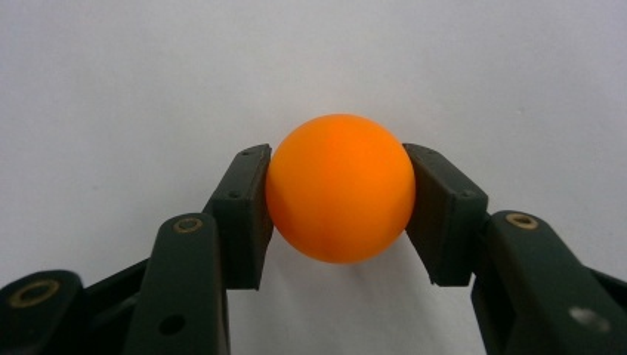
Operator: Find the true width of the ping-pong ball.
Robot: 4.2 centimeters
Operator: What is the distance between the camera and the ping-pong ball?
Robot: 8.3 centimeters
